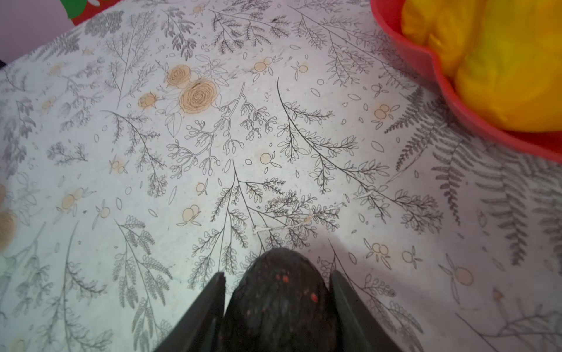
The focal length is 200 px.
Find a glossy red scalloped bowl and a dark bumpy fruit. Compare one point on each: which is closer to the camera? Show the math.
Glossy red scalloped bowl: pixel (414, 52), depth ≈ 10.7 cm
Dark bumpy fruit: pixel (279, 317), depth ≈ 6.8 cm
Depths: 6.8 < 10.7
Closer: dark bumpy fruit
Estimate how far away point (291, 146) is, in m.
0.153
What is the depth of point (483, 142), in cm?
13.1
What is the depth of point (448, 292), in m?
0.105
